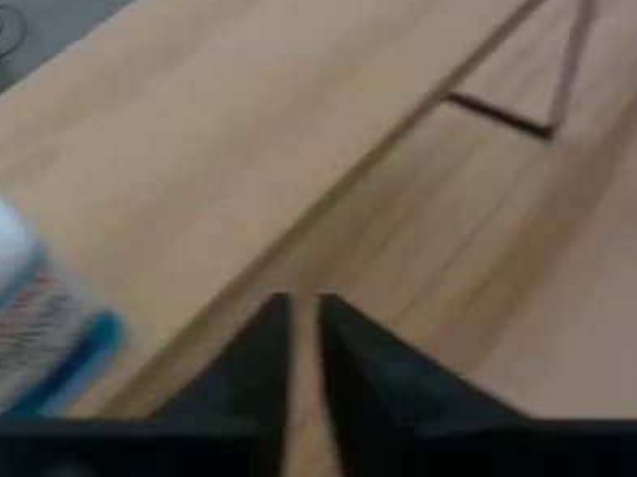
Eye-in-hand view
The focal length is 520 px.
Pixel column 42, row 45 closer than 400 cm to the lens?
Yes.
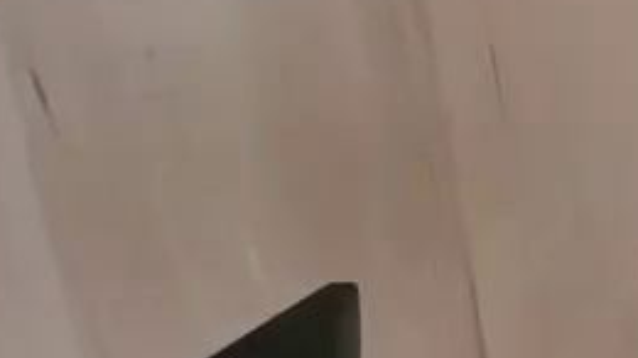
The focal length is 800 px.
Pixel column 25, row 207 closer than 10 cm to the lens?
No.
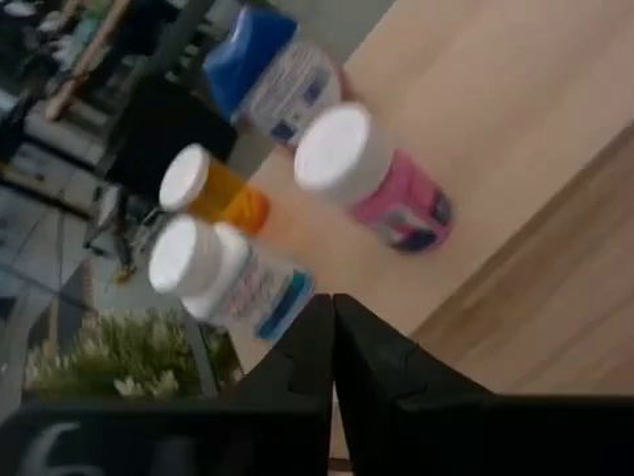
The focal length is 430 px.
Pixel column 326, row 196 closer than 7 cm to the lens?
No.
